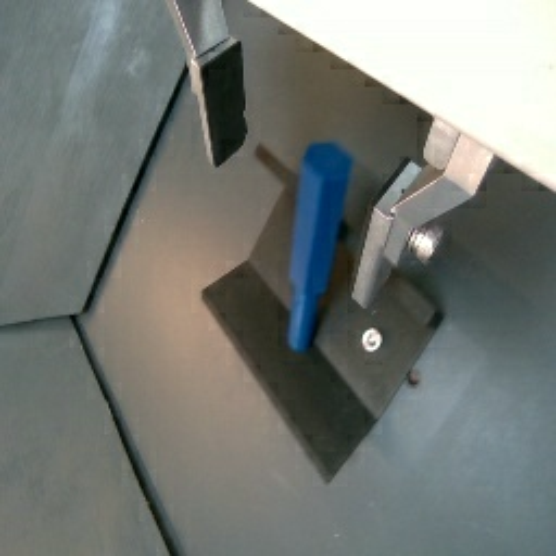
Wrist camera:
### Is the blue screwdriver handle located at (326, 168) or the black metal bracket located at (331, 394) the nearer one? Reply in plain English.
Should be the blue screwdriver handle.

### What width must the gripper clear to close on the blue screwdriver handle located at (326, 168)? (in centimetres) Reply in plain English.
It measures about 1.8 cm.

